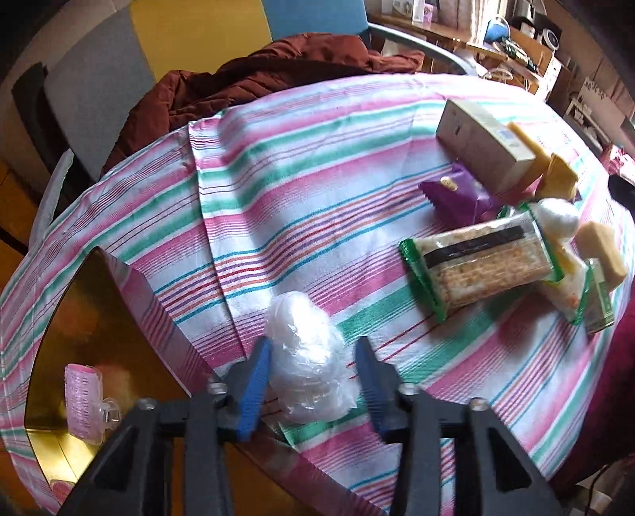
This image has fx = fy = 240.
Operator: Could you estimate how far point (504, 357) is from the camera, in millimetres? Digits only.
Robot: 124
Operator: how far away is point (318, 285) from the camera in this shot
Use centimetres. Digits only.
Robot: 16
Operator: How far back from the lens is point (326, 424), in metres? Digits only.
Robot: 0.13
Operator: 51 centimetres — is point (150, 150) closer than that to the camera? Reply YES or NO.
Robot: YES
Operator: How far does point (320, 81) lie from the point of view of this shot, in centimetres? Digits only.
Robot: 31
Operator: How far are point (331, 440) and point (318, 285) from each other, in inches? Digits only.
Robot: 4
